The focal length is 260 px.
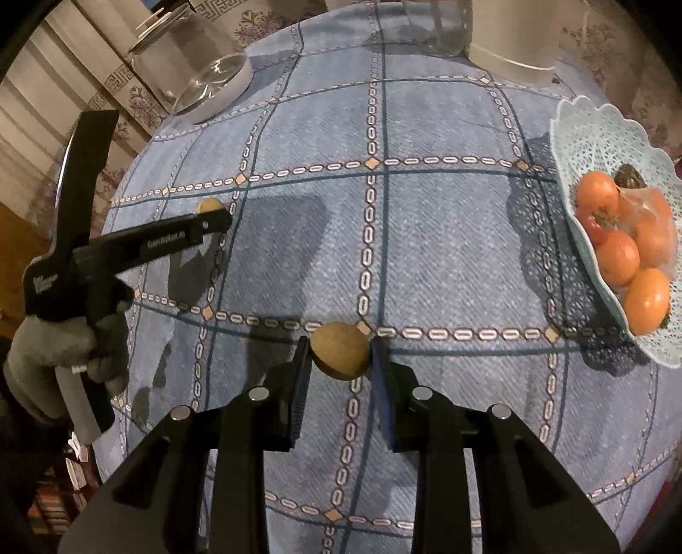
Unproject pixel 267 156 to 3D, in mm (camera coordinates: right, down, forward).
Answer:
(-69, -120, 228)

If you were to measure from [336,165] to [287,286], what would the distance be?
0.348 feet

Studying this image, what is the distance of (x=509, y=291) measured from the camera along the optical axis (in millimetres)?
139

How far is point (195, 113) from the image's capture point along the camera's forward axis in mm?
289

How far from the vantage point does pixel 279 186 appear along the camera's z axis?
0.213m

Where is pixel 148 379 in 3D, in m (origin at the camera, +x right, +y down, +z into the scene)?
(-0.186, 0.099, 0.194)

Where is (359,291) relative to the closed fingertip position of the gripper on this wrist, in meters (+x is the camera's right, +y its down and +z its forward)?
(0.013, -0.029, 0.038)

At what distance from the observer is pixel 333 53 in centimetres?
26.9

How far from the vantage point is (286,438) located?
0.198 feet

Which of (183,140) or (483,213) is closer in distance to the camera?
(483,213)

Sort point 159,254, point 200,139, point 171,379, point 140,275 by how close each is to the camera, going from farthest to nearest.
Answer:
point 200,139 > point 140,275 > point 171,379 > point 159,254

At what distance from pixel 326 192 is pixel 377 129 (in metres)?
0.076

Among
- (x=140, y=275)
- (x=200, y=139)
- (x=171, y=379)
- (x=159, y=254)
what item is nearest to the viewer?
(x=159, y=254)

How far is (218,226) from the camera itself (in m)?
0.198

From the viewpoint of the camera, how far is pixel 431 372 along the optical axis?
14.0cm

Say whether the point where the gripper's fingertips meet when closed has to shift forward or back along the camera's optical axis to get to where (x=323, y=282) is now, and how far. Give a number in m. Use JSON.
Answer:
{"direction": "forward", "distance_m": 0.047}

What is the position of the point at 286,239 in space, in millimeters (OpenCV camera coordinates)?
(-40, -30, 195)

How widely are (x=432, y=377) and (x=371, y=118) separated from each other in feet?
0.708

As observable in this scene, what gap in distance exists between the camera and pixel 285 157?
0.725 ft

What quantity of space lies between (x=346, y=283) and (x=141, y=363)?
0.226 m

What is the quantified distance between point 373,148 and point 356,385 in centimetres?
17.9

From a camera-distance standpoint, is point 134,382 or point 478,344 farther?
point 134,382

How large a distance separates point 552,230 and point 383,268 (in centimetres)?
12.9

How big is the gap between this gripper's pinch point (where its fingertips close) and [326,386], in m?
0.041

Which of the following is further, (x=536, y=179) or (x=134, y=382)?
(x=134, y=382)

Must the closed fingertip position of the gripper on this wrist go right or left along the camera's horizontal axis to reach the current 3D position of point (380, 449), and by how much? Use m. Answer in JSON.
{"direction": "right", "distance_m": 0.024}

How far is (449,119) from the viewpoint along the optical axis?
0.603ft
